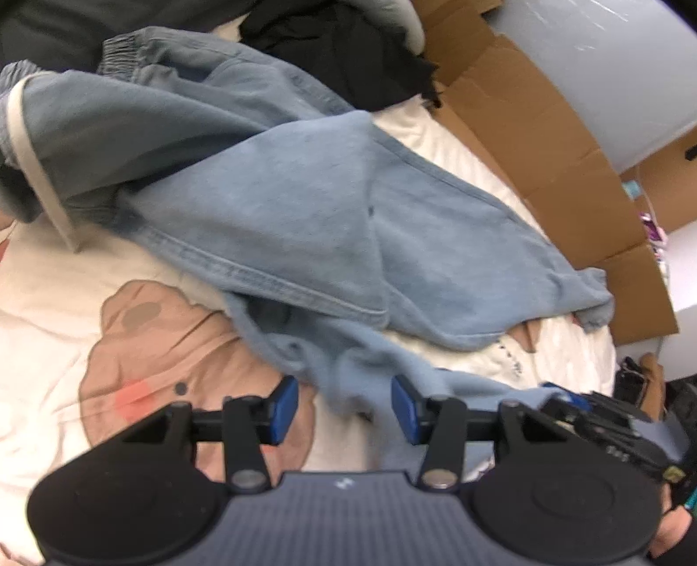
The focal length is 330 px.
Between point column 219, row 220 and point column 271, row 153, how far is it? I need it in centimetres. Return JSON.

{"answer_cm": 6.1}

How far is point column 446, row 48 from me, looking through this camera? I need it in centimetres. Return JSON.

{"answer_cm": 55.5}

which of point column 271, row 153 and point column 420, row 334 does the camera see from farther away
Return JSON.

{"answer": "point column 420, row 334"}

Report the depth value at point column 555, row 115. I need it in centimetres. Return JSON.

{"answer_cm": 52.3}

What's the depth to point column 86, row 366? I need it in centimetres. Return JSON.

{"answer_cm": 19.1}

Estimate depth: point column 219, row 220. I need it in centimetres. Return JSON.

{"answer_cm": 20.9}

